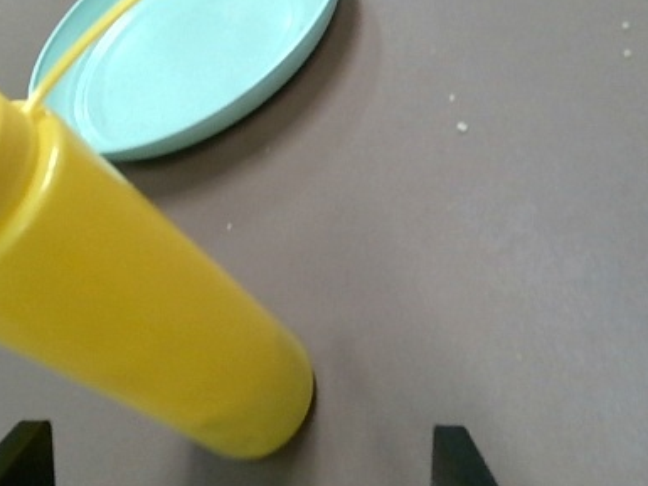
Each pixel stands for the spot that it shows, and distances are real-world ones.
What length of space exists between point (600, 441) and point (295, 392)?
0.292 ft

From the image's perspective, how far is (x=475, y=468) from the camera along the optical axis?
131 mm

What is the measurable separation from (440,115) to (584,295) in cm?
10.0

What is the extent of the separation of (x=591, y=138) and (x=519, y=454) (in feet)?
0.385

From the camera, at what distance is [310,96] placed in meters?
0.311

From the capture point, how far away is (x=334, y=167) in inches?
11.05

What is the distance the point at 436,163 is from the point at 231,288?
0.373ft

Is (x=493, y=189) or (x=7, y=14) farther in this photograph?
(x=7, y=14)

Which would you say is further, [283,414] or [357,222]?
[357,222]

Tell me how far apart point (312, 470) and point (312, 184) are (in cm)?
11.9

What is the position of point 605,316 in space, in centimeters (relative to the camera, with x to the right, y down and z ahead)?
(8.6, 2.2, 20.5)

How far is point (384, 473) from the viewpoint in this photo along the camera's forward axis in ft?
0.672

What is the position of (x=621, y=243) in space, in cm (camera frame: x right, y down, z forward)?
(9.7, 0.0, 21.6)

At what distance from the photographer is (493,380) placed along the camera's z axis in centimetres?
20.8

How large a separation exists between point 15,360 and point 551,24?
10.96 inches

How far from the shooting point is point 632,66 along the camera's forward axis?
251 mm

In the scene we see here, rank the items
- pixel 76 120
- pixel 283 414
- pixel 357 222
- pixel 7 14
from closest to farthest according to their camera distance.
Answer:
pixel 283 414
pixel 357 222
pixel 76 120
pixel 7 14

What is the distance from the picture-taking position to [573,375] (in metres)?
0.200

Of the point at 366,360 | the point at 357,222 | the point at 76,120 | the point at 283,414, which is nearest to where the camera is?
the point at 283,414

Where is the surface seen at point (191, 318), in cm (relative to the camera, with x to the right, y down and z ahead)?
(-3.3, 1.8, 16.0)

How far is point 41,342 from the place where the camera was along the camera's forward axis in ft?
0.436

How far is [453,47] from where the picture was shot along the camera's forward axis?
0.293 metres

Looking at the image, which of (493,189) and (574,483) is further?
(493,189)
